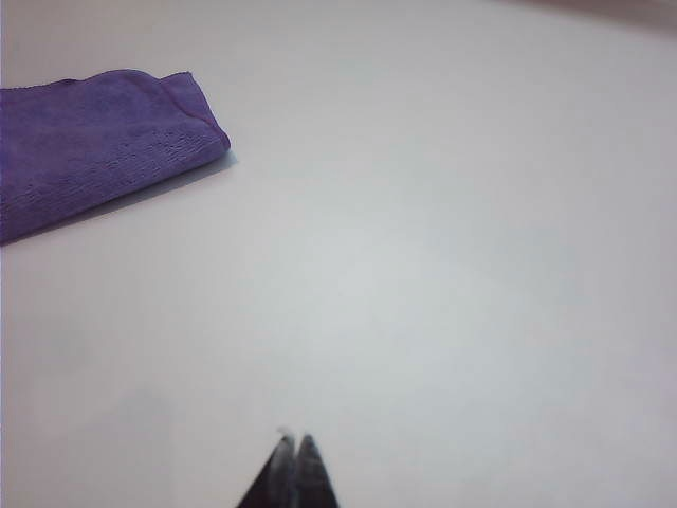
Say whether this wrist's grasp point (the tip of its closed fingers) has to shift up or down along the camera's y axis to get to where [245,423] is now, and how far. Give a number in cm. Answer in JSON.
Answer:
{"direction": "down", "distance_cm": 3.7}

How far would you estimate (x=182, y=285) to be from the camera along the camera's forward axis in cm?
26.2

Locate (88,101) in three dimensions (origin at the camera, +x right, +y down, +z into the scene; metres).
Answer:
(-0.192, -0.114, 0.362)

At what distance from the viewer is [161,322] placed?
246 mm

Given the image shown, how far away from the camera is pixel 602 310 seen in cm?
24.9

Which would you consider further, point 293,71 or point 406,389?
point 293,71

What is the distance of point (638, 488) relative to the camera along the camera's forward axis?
0.191m

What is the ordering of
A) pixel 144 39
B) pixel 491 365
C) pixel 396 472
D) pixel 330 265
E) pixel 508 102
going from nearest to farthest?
pixel 396 472 < pixel 491 365 < pixel 330 265 < pixel 508 102 < pixel 144 39

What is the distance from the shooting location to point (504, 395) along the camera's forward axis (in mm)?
219

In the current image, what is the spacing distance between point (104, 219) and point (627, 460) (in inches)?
11.86

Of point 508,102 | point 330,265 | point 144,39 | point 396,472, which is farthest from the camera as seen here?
point 144,39

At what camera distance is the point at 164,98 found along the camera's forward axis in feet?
1.219

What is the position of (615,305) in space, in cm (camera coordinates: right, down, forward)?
(14.1, 2.7, 25.2)

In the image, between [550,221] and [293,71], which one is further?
[293,71]

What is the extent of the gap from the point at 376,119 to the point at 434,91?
64 millimetres

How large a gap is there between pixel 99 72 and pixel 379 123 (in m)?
0.253

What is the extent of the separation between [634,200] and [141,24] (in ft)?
1.544

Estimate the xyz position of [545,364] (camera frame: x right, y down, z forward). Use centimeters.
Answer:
(9.5, 5.3, 22.9)

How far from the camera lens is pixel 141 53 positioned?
0.445 m

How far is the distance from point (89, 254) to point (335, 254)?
0.465 ft

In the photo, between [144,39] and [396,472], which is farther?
[144,39]

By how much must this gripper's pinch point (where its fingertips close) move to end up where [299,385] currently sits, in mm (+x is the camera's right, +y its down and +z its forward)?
(-12, 24, 126)

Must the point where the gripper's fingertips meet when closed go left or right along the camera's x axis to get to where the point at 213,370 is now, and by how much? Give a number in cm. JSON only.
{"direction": "left", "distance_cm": 5.3}

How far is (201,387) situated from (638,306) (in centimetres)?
22.3

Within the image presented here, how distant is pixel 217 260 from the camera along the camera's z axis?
274 millimetres

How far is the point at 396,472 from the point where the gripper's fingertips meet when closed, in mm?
117

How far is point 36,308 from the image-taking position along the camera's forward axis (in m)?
0.252
